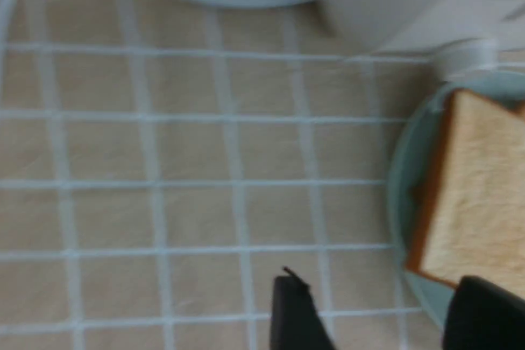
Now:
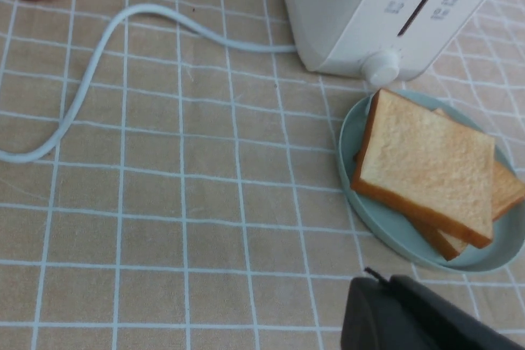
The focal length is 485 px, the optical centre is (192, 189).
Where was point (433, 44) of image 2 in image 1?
out of view
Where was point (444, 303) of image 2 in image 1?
on the gripper
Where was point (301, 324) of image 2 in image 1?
out of view
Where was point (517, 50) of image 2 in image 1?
out of view
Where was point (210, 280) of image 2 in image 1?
out of view
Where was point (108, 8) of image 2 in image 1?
out of view
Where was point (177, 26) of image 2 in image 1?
out of view
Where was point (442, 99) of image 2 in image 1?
out of view
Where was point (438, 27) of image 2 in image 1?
out of view
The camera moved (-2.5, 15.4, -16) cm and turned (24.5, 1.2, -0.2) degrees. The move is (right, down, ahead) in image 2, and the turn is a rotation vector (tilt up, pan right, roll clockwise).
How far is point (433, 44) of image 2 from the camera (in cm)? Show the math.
Same point in image 1: out of view, so can't triangulate
Depth by eye ≈ 42.7 cm
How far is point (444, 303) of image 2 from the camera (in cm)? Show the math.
Same point in image 1: it moves with the camera, so can't triangulate
Depth by eye ≈ 9.8 cm
